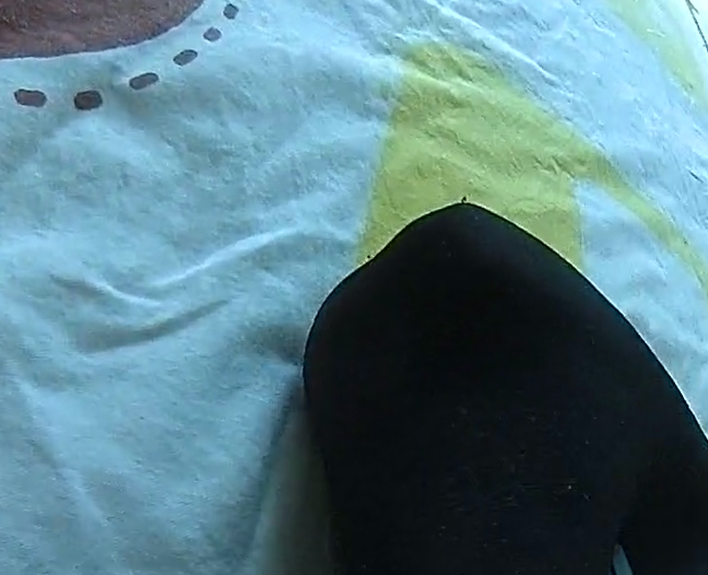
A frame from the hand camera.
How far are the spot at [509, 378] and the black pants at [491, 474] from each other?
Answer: 1.9 cm.
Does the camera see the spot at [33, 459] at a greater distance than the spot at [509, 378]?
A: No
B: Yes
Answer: A: No
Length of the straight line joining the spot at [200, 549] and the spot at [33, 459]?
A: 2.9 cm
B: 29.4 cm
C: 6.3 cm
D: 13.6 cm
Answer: A: 2.9 cm
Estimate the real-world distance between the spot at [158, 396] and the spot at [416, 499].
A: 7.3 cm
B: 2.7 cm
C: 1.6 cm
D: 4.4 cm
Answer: D: 4.4 cm
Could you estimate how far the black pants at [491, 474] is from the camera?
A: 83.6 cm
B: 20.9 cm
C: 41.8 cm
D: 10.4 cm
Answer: D: 10.4 cm
